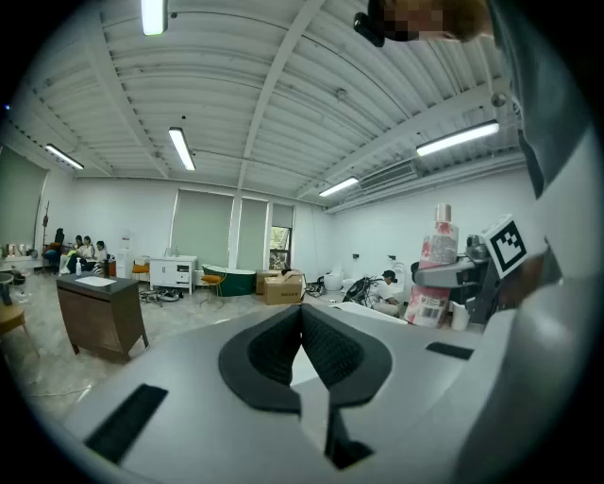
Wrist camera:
1. Check which of pixel x=245, y=163 and pixel x=230, y=175 is farther from the camera. Answer in a sentence.
The more distant is pixel x=230, y=175.
2. Of pixel x=310, y=181 and pixel x=304, y=115, which is a longer way from the camera? Answer in a sentence.
My answer is pixel x=310, y=181.
3. Note to self: check how much farther pixel x=229, y=190 is from the camera than pixel x=244, y=159. Report lengths in m. Tell me briefly.
1.33 meters, approximately.
4. How long would a straight line from pixel x=244, y=159 to pixel x=310, y=181 be? Report lengths in m. Tell me briefly.
Estimated: 1.67 meters.
5. what is distance of pixel x=358, y=132 to the camera
Report lengths in m. Answer in a sentence.
Its depth is about 1.65 meters.
